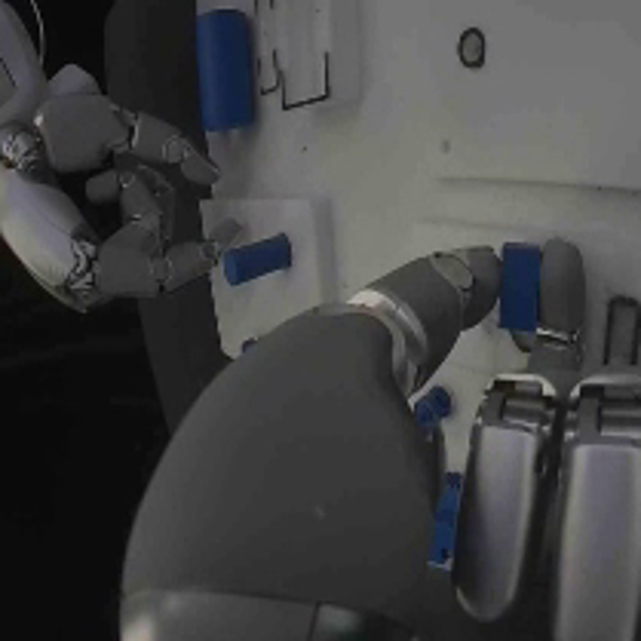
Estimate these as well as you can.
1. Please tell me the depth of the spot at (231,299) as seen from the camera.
32.6 centimeters
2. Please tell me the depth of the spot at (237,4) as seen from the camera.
25.8 centimeters
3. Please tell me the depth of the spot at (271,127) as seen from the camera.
25.8 centimeters
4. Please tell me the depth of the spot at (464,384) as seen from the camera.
18.7 centimeters
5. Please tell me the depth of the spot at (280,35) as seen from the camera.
21.1 centimeters
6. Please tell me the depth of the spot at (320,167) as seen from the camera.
22.9 centimeters
